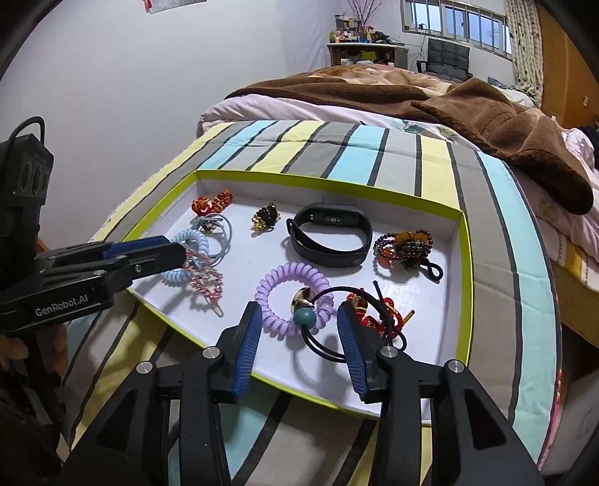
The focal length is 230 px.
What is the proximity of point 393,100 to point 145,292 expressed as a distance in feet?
2.450

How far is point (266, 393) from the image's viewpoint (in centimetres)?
11.9

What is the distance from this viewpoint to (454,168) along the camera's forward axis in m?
0.236

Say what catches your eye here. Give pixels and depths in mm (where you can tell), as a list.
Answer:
- teal-bead hair tie (304, 318)
- tray (464, 262): 124 mm
- purple coil (288, 295)
- black wristband (330, 236): 186 mm

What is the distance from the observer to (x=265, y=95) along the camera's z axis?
23.56 inches

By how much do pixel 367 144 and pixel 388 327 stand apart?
25.6cm

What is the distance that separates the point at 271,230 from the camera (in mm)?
200

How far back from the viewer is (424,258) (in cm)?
15.0

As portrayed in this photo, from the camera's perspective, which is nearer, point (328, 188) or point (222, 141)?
point (328, 188)

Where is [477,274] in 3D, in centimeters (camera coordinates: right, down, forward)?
(14.4, 1.9, 14.3)

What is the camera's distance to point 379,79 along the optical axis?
721 millimetres

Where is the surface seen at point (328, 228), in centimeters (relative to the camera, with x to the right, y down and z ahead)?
(2.6, -1.9, 19.1)

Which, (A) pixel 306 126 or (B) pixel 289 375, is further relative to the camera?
(A) pixel 306 126

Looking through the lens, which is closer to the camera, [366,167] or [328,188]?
[328,188]

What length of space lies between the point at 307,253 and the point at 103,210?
4.346 feet

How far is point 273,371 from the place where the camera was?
0.125 meters

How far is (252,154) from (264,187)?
126 mm

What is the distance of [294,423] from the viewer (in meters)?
0.105
